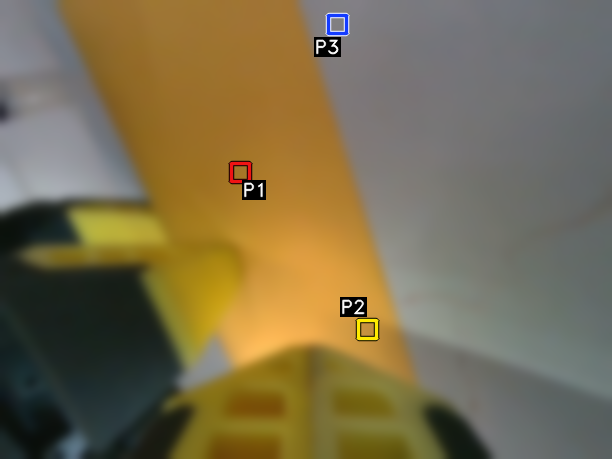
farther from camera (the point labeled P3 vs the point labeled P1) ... The point labeled P1
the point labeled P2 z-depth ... 11.9cm
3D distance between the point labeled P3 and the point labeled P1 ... 5.7cm
